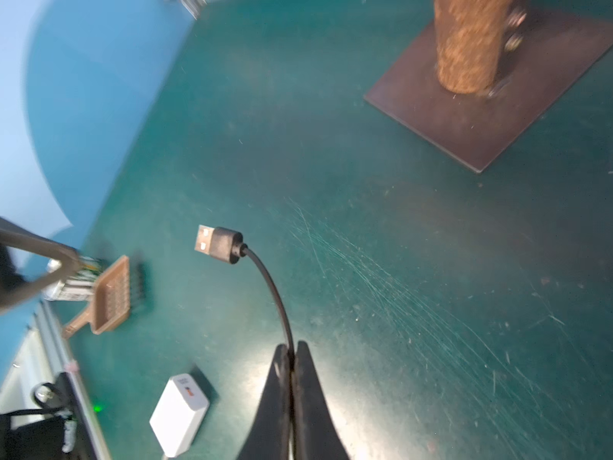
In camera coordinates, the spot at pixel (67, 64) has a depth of 44.1 cm.
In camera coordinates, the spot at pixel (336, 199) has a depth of 28.8 cm.
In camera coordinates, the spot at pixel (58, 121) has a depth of 45.7 cm.
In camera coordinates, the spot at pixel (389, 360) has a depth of 23.2 cm.
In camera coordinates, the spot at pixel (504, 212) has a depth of 22.1 cm.
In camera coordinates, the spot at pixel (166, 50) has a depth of 55.2 cm.
